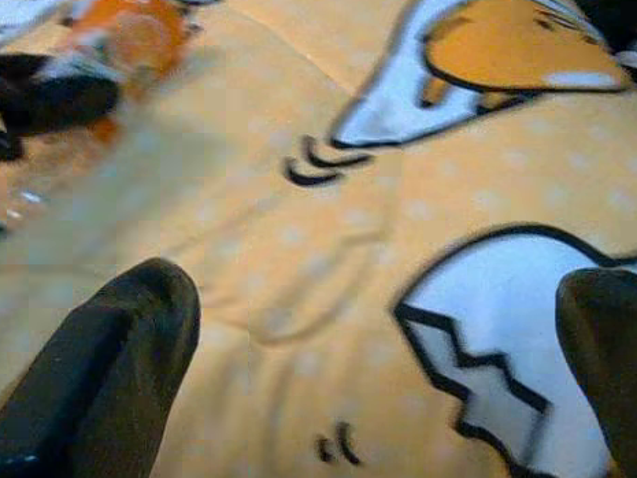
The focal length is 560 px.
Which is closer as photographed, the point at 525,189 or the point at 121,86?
the point at 525,189

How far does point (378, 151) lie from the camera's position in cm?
22.7

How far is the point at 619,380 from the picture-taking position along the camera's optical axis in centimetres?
8.4

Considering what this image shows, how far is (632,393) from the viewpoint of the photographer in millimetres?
81

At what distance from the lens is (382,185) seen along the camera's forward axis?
0.210 metres

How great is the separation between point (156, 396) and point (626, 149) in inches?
7.55

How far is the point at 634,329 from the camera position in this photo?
79mm

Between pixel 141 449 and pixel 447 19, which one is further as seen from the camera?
pixel 447 19

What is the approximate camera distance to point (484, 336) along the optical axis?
0.593 ft

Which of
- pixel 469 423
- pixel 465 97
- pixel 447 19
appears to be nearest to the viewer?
pixel 469 423

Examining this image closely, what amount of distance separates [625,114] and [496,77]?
5.6cm

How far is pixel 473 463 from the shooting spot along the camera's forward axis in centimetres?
18.3

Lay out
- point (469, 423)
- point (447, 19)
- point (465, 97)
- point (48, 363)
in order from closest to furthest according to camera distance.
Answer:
point (48, 363) → point (469, 423) → point (465, 97) → point (447, 19)

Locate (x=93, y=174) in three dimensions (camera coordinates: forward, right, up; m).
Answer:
(0.262, -0.104, 0.030)

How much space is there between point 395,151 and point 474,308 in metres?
0.071

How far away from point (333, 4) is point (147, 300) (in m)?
0.298

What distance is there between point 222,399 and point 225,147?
0.122 m

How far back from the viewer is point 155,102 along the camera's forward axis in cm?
29.5

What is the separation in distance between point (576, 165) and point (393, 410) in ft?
0.359

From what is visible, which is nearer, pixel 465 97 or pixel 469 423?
pixel 469 423

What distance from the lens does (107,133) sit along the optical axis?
282 mm

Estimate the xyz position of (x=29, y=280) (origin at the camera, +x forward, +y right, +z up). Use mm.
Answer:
(222, -113, -16)

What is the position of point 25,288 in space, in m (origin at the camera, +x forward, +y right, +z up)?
(0.220, -0.113, -0.019)
